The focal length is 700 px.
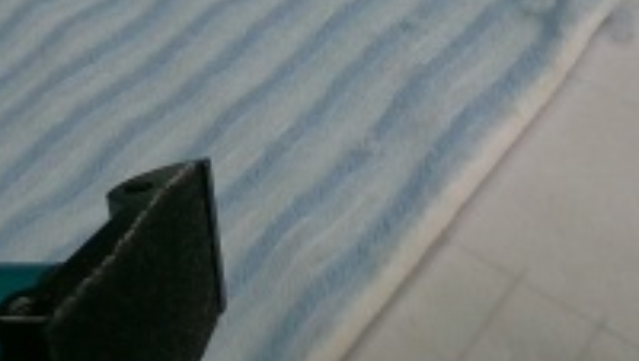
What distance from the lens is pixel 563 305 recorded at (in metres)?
0.140

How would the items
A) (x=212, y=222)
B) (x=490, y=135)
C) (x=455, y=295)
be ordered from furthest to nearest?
1. (x=490, y=135)
2. (x=455, y=295)
3. (x=212, y=222)

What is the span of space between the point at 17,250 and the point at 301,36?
0.094 meters

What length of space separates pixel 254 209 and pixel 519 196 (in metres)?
0.063

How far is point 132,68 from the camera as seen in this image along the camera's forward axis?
214 millimetres

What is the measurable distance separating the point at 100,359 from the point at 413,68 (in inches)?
5.30

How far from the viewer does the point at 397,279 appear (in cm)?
15.1

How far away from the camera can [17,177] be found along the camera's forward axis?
19.6cm

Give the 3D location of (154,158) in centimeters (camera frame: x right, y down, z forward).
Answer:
(-4.2, -0.6, 18.9)

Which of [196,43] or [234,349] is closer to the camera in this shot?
[234,349]

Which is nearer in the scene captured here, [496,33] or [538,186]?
[538,186]

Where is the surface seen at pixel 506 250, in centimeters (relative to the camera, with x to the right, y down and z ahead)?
(4.2, 1.6, 15.0)

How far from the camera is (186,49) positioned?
0.214 metres

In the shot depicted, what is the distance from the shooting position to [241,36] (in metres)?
0.213

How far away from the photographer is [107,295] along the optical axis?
2.98 inches

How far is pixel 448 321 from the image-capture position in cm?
14.3

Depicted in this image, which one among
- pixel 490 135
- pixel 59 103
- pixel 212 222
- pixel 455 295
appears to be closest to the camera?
pixel 212 222

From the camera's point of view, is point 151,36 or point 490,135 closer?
point 490,135

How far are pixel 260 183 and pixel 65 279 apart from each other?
0.103 m

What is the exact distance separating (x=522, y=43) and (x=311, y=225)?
79mm

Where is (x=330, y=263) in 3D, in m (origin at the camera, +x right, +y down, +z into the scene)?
(0.003, 0.018, 0.156)

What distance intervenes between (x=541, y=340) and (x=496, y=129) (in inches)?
2.26

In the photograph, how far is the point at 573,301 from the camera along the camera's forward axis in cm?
14.0
